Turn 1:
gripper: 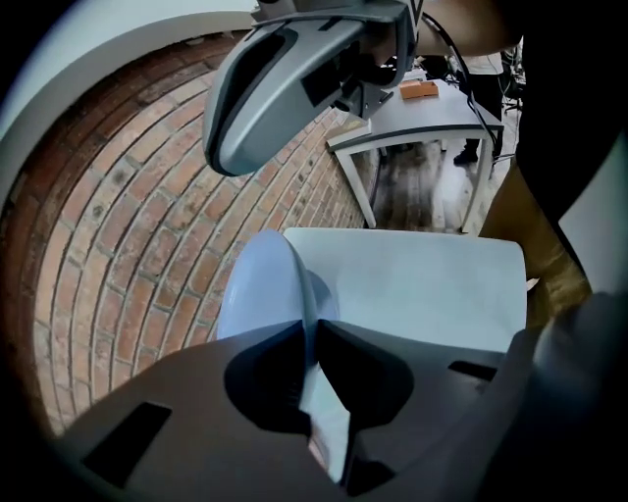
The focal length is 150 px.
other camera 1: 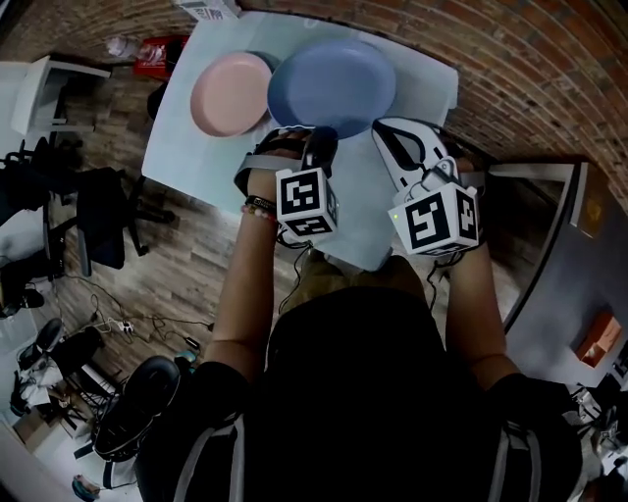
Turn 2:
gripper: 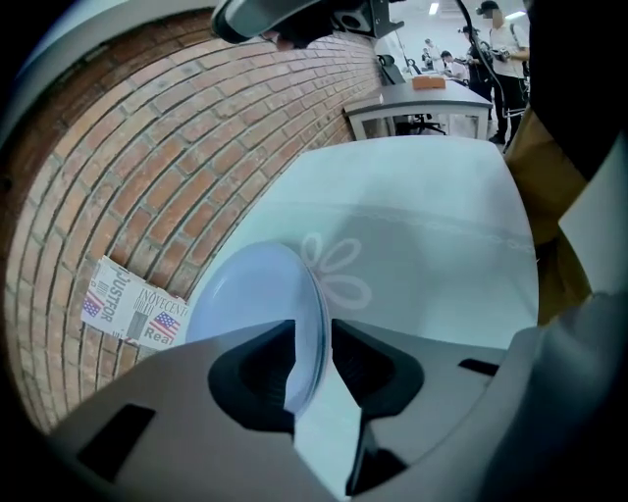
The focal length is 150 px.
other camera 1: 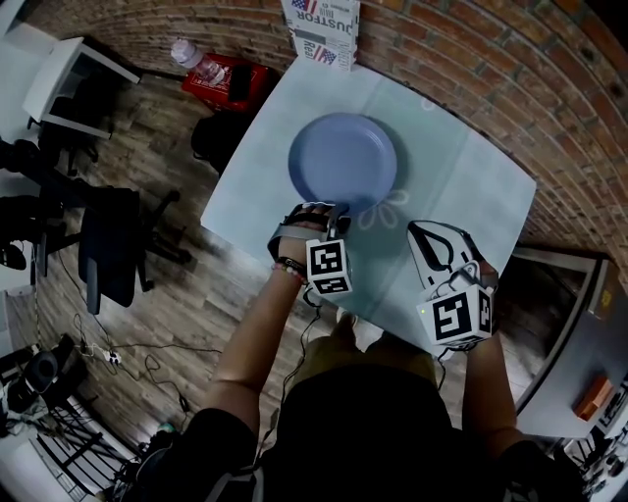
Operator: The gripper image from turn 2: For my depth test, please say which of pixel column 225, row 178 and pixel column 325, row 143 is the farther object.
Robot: pixel column 325, row 143
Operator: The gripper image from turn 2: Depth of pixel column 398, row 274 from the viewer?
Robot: roughly 16.2 cm
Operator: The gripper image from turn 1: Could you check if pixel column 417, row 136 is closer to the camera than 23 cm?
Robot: no
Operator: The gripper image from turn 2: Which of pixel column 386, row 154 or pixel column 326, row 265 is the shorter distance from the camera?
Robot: pixel column 326, row 265
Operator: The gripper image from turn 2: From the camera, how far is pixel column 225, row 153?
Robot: roughly 36.3 cm
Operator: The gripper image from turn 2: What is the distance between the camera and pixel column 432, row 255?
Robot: roughly 15.3 cm
